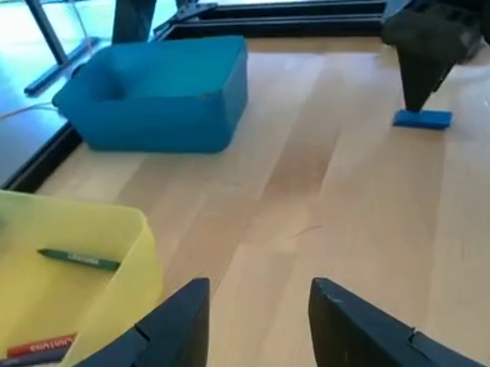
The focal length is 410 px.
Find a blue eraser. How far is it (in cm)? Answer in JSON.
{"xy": [426, 119], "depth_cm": 37.9}
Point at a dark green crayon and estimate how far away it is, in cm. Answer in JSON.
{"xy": [60, 255], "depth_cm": 34.9}
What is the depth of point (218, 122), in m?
0.392
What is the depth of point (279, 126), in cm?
42.7
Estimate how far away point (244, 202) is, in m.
0.361
